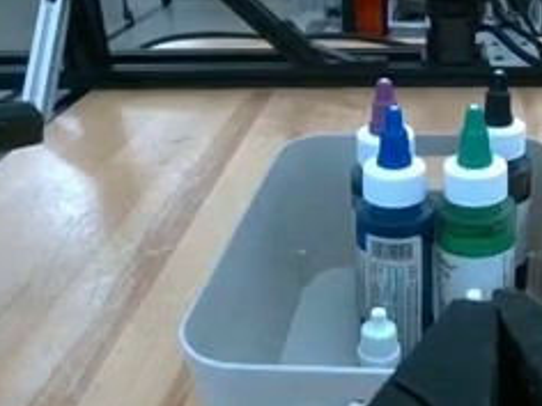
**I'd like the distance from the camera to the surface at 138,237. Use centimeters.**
49.0 centimeters or so.

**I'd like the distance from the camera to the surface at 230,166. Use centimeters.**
57.6 centimeters or so.

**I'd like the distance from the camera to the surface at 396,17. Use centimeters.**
237.5 centimeters or so.

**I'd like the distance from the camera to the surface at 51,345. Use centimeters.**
39.7 centimeters or so.

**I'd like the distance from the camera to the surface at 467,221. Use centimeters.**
30.6 centimeters or so.

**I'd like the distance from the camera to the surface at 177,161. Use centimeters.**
59.5 centimeters or so.

